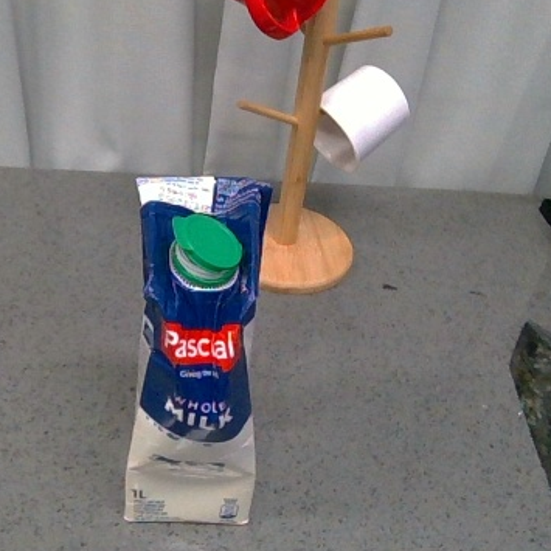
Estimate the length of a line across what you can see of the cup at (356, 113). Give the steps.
Real size ≈ 8.7 cm
Edge pixels: (319, 151), (391, 79)
Apparent size = √((391 - 319)² + (151 - 79)²) = 102 px
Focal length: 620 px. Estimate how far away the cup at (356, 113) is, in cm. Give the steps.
Depth = focal length × real size / apparent size = 620 × 8.7 / 102 = 52.9 cm
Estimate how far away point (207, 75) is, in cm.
65.8
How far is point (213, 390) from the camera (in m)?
0.27
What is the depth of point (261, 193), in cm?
29.3
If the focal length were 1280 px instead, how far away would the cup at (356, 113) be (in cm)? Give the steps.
Depth = focal length × real size / apparent size = 1280 × 8.7 / 102 = 109.2 cm
